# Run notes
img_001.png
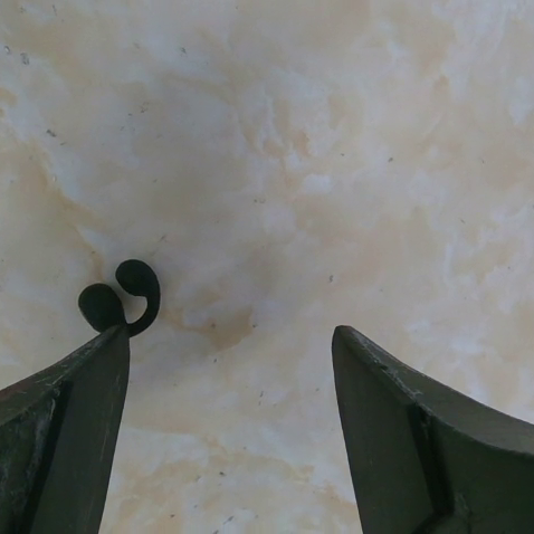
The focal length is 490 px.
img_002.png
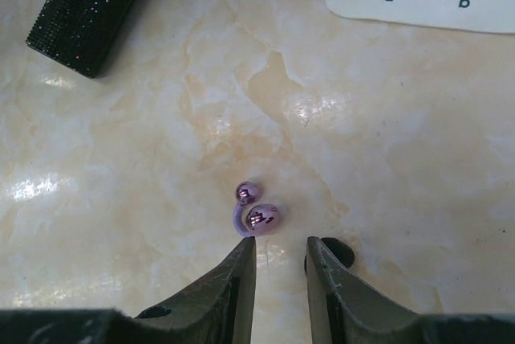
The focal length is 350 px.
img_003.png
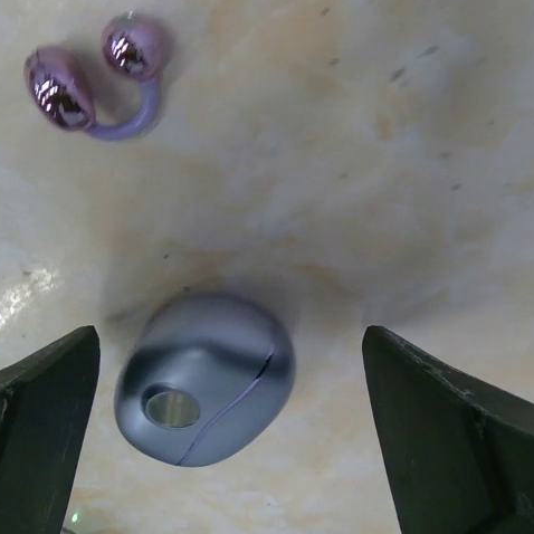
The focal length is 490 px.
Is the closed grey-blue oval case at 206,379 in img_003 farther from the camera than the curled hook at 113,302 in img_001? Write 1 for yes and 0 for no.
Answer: 0
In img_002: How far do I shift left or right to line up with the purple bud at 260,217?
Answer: 11 millimetres left
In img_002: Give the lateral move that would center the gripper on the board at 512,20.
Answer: 112 millimetres right
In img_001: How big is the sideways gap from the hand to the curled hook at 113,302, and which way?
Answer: 40 millimetres left
